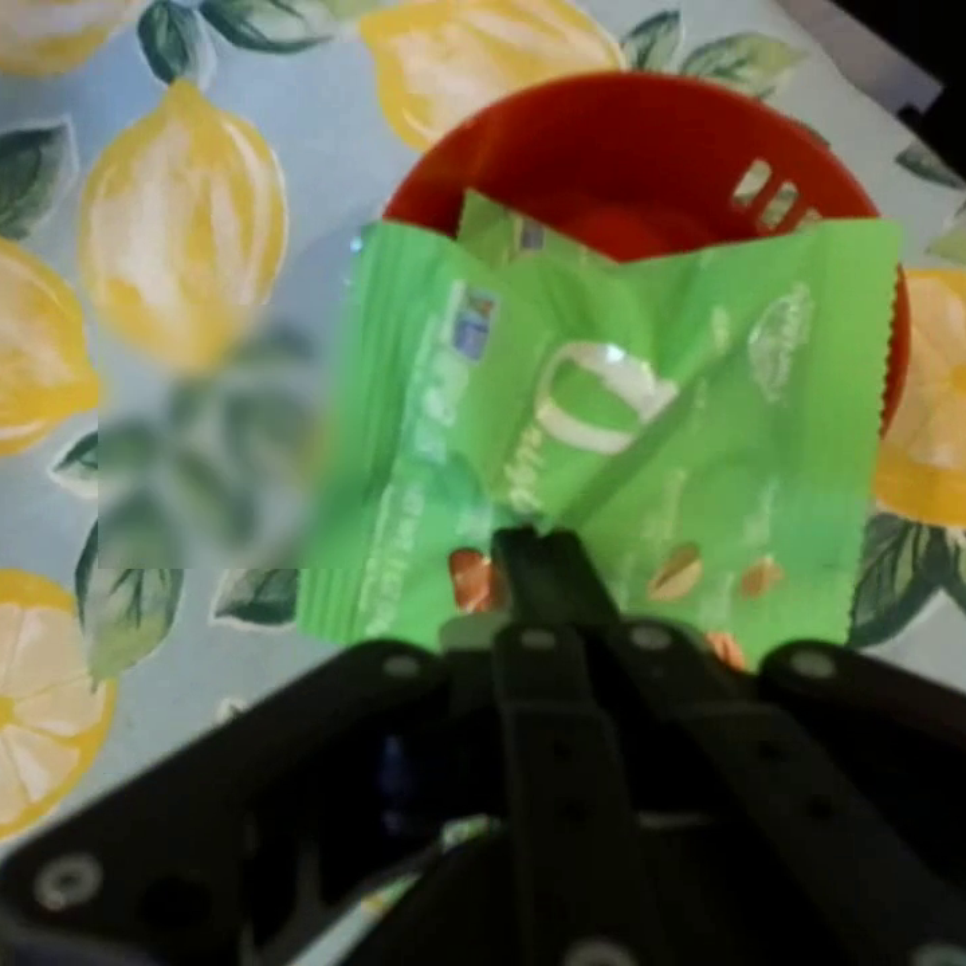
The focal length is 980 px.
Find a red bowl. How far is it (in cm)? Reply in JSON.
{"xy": [644, 141], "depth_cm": 25.2}
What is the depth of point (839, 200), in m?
0.231
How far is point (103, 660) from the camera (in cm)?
28.6
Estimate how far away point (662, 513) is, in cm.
16.5
